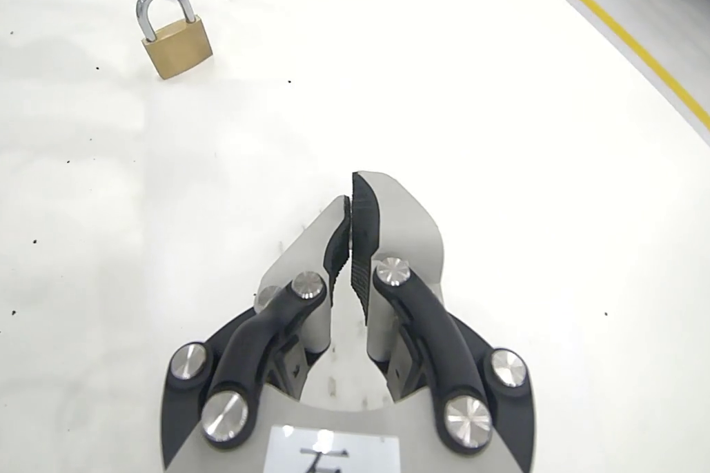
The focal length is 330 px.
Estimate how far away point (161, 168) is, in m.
0.21
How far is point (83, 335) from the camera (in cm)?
16.2
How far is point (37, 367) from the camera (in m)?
0.15
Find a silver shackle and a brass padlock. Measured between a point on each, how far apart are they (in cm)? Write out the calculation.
Silver shackle: at (186, 6), depth ≈ 22.4 cm
Brass padlock: at (177, 47), depth ≈ 23.5 cm
Offset across the image ≈ 2.7 cm
Depth offset = 23.5 - 22.4 = 1.1 cm
Straight-line distance = sqrt(offset across the image^2 + depth offset^2) = sqrt(2.7^2 + 1.1^2) = 2.9 cm
